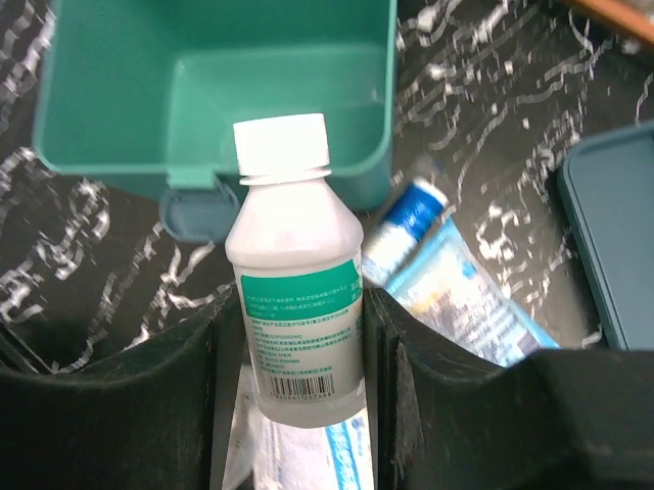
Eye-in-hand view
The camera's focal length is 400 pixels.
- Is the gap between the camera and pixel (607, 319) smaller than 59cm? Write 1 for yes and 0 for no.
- 1
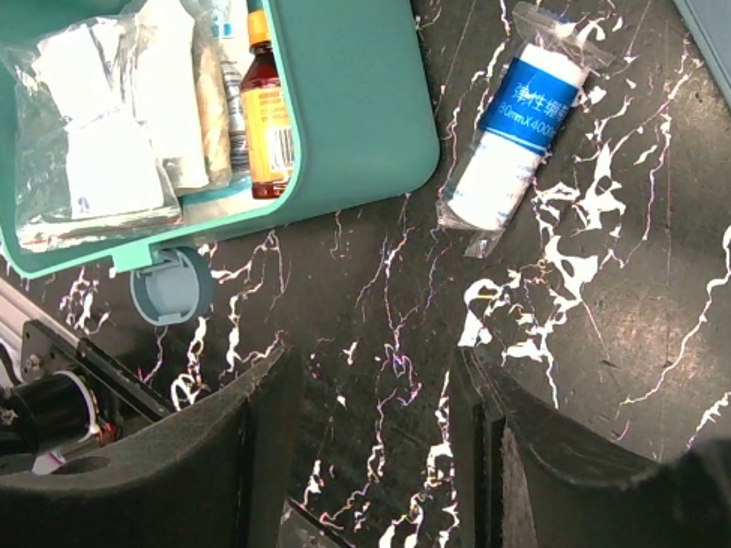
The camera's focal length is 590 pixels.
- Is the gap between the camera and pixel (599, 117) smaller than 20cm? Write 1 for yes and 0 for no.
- 0
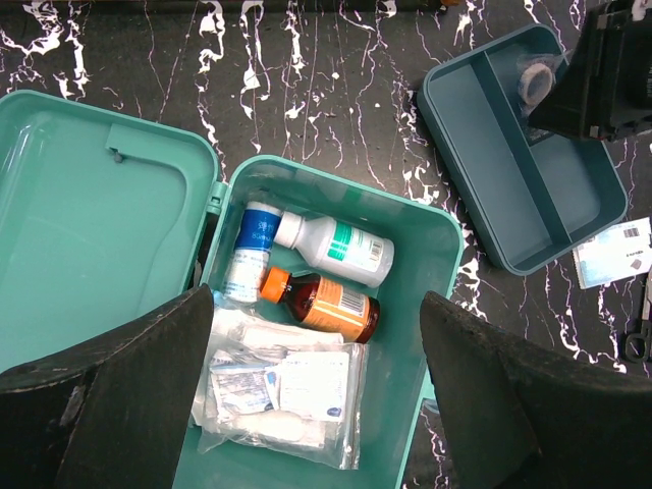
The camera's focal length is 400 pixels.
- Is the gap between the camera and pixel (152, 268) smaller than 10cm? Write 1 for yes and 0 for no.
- 0
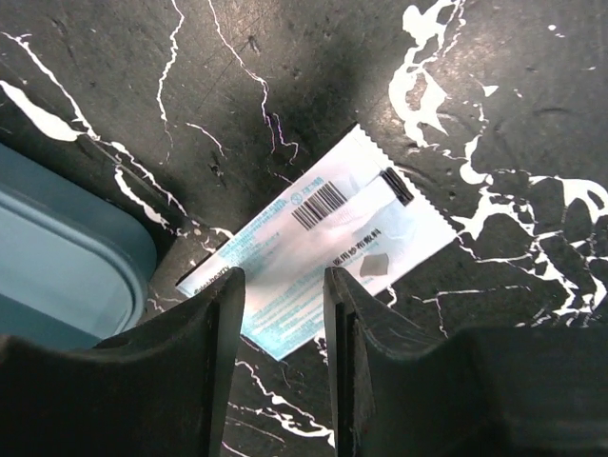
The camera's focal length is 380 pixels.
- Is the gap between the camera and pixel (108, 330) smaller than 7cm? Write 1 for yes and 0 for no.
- 0
